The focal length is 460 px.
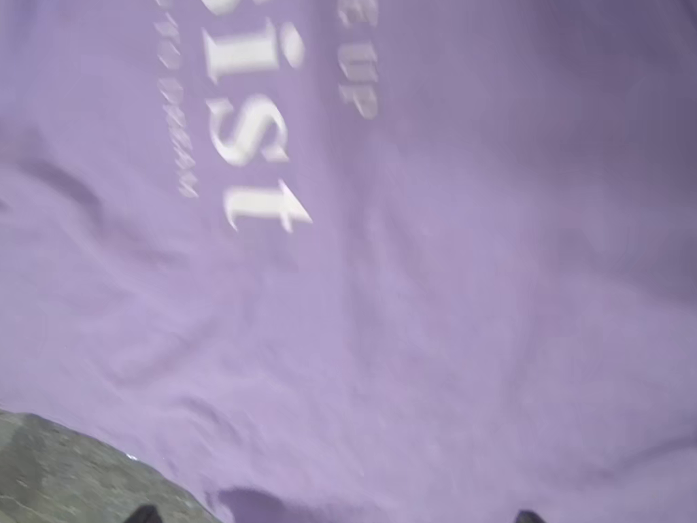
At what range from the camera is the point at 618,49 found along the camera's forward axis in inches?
4.64

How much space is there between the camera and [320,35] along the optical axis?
0.486 ft

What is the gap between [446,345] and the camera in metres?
0.16

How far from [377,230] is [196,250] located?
0.276 ft

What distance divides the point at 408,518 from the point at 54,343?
0.722 feet

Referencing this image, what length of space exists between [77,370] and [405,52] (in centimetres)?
24.2

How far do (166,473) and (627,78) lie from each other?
26.4 cm

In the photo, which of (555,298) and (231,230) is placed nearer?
(555,298)

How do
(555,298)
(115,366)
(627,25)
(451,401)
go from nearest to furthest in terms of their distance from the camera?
(627,25) < (555,298) < (451,401) < (115,366)

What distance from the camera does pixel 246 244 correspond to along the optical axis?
0.598 feet

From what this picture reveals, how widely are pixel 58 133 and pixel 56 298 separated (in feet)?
0.29

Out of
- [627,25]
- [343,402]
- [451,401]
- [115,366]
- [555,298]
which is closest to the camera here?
[627,25]

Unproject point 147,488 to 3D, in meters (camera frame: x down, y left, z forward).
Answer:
(0.127, 0.121, 0.266)

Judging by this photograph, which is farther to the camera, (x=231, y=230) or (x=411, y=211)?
(x=231, y=230)

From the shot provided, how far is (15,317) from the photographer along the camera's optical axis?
274 millimetres

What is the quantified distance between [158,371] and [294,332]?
90 millimetres

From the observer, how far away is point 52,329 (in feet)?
0.85

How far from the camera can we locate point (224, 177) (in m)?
0.18

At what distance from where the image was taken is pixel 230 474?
224 mm

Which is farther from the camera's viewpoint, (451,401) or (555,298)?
(451,401)

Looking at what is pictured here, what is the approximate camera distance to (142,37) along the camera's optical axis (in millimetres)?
178

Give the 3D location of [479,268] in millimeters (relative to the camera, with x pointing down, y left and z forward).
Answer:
(2, -40, 145)

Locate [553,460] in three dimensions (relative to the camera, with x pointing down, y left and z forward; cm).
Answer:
(6.1, -6.7, 15.2)
